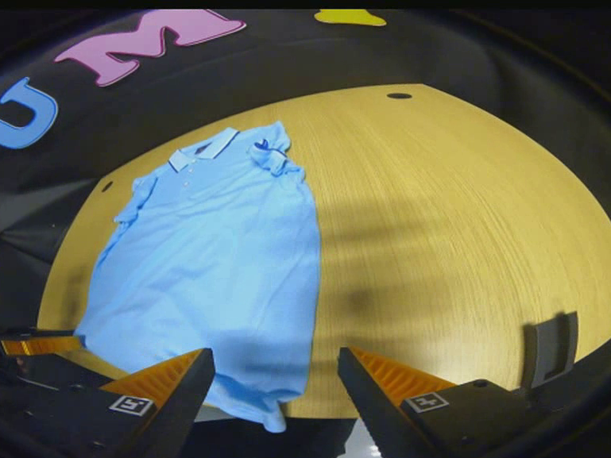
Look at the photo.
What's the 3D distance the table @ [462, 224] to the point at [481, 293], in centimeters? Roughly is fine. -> approx. 10 centimeters
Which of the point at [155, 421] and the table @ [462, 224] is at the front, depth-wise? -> the point at [155, 421]
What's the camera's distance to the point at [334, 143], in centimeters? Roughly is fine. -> approx. 43 centimeters
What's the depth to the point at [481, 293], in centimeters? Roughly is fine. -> approx. 21 centimeters
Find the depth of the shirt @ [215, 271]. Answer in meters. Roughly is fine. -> approx. 0.30 meters
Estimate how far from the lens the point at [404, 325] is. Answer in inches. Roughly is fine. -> approx. 8 inches
